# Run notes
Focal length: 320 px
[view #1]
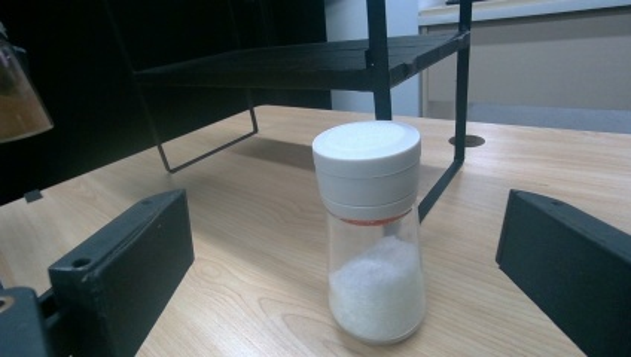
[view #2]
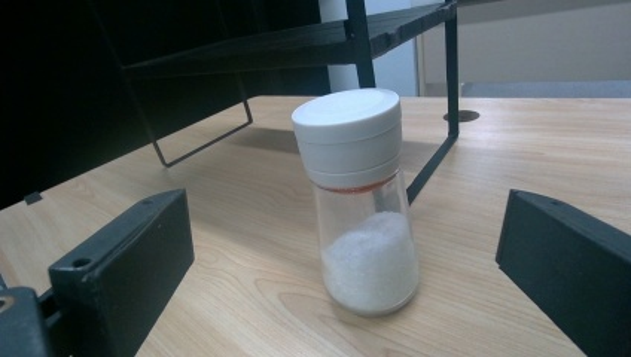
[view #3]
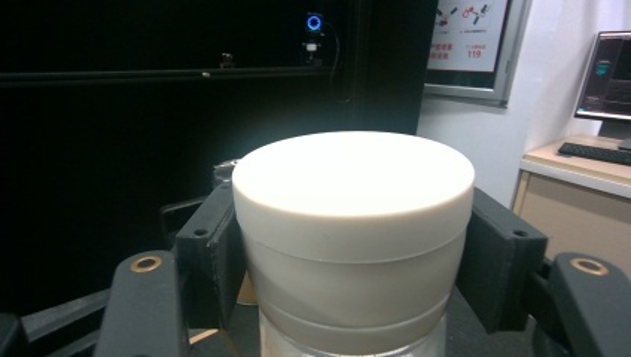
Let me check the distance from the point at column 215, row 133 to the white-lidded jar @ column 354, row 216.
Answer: 130.1 centimeters
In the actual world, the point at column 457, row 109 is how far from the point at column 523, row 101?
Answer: 25.8 centimeters
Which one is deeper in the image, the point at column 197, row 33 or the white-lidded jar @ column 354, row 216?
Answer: The point at column 197, row 33
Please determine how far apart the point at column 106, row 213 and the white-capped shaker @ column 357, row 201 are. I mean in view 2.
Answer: 39.5 centimeters
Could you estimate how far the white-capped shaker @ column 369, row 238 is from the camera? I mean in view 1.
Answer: 17.7 centimeters
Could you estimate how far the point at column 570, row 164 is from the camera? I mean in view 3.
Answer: 114.7 centimeters
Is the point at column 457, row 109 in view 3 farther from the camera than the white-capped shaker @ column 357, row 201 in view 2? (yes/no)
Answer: Yes
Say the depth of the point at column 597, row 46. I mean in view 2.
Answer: 115.0 centimeters
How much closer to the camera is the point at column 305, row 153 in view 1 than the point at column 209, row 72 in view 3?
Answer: 67.4 centimeters
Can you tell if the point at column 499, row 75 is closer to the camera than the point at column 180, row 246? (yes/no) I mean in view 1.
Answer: No
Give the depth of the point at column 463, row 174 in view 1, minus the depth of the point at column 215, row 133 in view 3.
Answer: -88.2 centimeters
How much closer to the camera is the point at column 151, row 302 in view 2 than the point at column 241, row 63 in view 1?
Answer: 30.6 centimeters
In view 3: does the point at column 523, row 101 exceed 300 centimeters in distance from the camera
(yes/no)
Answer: No
